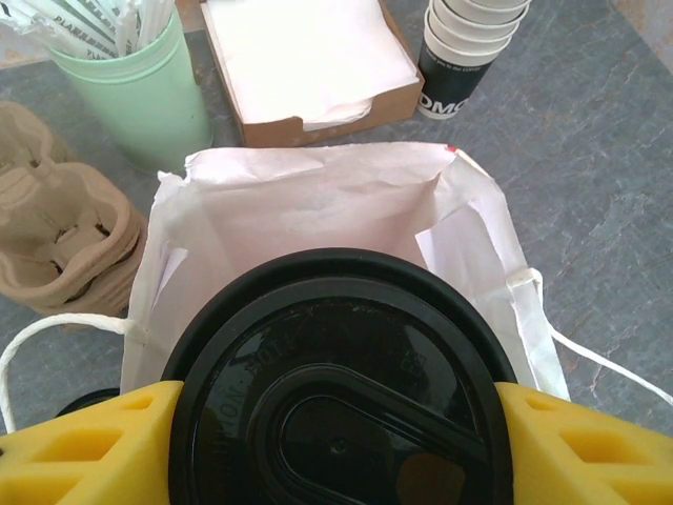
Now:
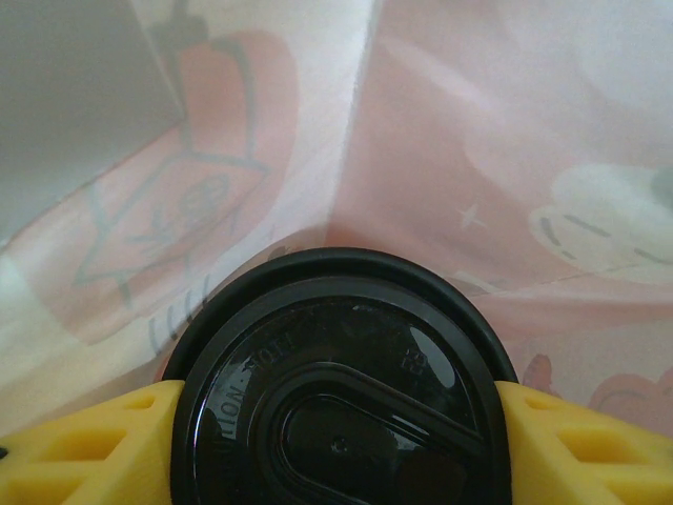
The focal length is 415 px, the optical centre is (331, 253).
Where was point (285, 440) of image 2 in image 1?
moved
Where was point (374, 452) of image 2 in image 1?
moved
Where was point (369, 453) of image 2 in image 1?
moved
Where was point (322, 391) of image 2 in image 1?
moved
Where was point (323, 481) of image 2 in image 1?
moved
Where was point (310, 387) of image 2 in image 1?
moved
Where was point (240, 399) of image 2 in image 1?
moved
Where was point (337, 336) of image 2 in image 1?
moved
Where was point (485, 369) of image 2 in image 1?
on the gripper
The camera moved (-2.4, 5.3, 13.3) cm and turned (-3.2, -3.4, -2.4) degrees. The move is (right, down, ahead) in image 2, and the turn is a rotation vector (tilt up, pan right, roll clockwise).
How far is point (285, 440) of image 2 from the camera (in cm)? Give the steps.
Match in image 1: it moved, so can't triangulate
Depth by eye ≈ 8.5 cm
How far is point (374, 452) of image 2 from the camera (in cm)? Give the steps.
Match in image 1: it moved, so can't triangulate
Depth by eye ≈ 8.4 cm
